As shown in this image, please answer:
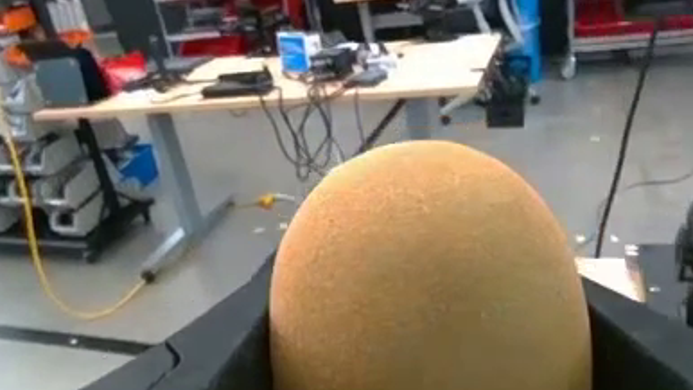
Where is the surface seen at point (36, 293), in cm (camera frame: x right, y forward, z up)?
(-137.7, 263.1, -44.1)

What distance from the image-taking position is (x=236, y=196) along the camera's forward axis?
3.204 m

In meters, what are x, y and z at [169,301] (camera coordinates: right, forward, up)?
(-0.724, 2.416, -0.436)

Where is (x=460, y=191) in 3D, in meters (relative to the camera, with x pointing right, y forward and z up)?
(0.014, 0.071, 0.000)

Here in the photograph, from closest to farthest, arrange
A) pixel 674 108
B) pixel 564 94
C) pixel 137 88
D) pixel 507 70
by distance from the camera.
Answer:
pixel 507 70 < pixel 137 88 < pixel 674 108 < pixel 564 94

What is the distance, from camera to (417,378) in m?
0.066

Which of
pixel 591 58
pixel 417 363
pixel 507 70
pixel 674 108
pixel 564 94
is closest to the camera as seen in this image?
pixel 417 363

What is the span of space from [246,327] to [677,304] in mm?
648

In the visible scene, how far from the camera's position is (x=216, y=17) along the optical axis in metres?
4.956

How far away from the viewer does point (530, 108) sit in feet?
12.083

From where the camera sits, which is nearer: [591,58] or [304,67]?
[304,67]

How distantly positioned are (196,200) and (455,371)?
2.999 metres

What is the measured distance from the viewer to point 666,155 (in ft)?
9.347

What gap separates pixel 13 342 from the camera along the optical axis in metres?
2.320

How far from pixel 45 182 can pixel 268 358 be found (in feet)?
9.584

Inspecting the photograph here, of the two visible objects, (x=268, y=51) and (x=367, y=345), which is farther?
(x=268, y=51)

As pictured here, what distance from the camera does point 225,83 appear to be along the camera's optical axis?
2.203 metres

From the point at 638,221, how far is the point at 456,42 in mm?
1064

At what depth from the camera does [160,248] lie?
2.748 meters

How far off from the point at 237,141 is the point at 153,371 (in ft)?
13.133

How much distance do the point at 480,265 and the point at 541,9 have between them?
4.489 meters

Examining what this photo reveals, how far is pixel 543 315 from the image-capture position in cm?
6.8

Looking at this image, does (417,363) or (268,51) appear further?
(268,51)
